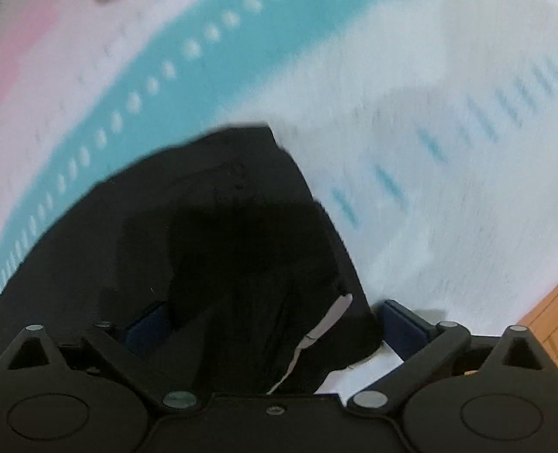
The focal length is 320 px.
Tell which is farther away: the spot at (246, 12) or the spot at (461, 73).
the spot at (246, 12)
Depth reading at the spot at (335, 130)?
17.0 cm
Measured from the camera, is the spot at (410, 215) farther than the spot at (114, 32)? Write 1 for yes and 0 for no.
0
